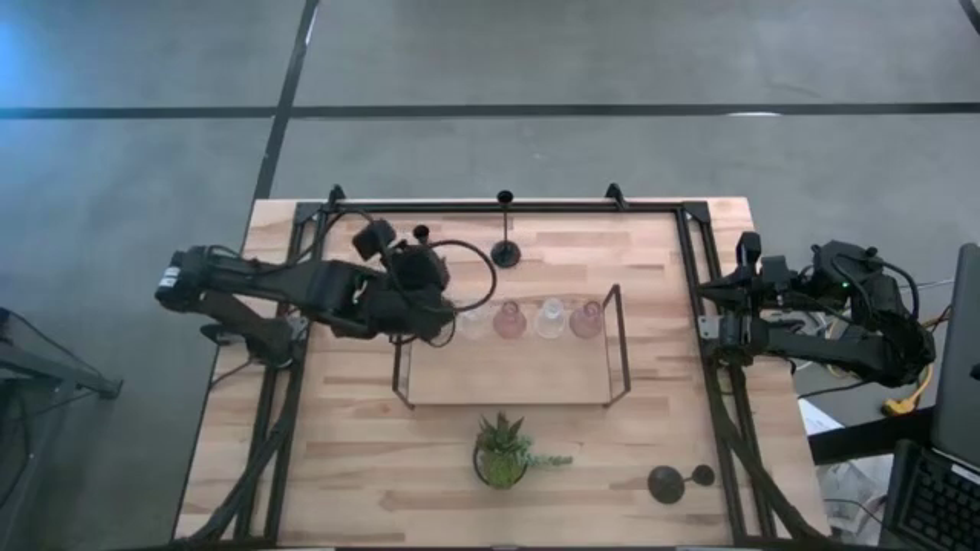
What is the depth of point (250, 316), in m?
0.832
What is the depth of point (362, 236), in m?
0.715
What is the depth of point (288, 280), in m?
0.601
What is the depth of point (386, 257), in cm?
72.2
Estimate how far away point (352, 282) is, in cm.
61.1
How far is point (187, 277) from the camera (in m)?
0.618
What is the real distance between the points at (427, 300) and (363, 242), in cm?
16.9
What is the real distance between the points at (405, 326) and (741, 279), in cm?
51.3
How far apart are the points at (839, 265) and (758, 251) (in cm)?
12.2
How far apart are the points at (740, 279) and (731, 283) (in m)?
0.018
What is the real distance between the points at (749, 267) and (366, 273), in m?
0.575
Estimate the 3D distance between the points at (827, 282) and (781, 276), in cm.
5.9
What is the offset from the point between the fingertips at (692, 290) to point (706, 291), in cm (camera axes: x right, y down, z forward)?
1.6, 0.2, -1.5
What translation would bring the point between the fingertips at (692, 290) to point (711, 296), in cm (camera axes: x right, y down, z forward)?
2.2, 0.9, -1.7
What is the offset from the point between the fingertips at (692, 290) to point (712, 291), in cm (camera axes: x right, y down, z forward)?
2.4, 0.2, -1.8
